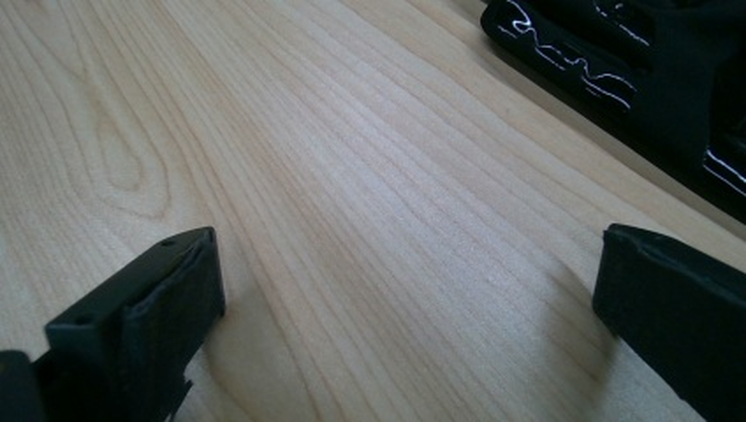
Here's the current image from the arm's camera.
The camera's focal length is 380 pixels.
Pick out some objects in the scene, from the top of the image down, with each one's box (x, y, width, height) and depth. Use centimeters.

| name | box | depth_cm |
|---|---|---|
| black plastic object | [482, 0, 264, 223] | 11.3 |
| black plastic object | [593, 225, 153, 197] | 7.2 |
| black plastic object | [0, 227, 225, 195] | 6.1 |

